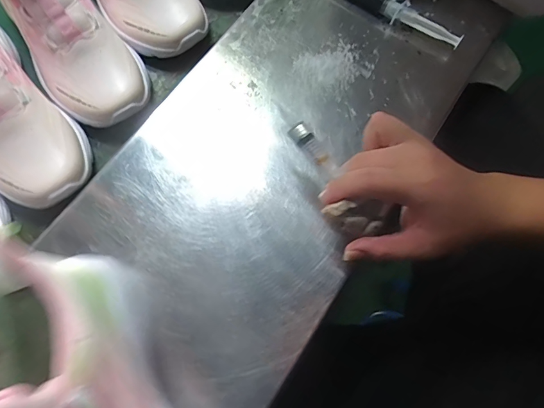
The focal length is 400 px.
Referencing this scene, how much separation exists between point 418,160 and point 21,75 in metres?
0.350

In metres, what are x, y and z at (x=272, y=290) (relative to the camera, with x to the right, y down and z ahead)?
(0.000, 0.071, 0.336)

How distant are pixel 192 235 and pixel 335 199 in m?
0.131

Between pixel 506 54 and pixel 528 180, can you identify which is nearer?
pixel 528 180

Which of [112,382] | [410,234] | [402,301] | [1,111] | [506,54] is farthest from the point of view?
[506,54]

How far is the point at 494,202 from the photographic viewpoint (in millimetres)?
292

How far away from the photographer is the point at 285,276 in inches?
13.34

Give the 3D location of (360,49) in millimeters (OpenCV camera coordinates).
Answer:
(91, -159, 399)

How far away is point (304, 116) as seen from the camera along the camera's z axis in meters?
0.380

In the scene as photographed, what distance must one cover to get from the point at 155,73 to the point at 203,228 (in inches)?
7.56

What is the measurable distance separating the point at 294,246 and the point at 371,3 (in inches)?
10.50

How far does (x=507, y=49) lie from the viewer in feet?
2.698

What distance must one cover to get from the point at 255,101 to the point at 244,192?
9.4 cm

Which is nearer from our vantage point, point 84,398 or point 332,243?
point 84,398

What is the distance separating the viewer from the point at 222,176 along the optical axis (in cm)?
36.3

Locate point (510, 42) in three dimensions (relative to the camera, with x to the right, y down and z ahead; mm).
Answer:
(480, -326, 780)

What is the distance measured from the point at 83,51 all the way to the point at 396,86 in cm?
30.4

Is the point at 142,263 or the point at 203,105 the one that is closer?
the point at 142,263

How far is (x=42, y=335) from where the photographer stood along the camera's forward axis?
0.703 ft

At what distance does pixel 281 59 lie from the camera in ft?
1.284

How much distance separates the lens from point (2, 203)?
1.197 ft

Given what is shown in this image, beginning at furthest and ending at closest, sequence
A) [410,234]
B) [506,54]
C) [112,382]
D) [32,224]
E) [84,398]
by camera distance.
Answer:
[506,54] > [32,224] > [410,234] > [112,382] > [84,398]

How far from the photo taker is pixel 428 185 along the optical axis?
277 millimetres
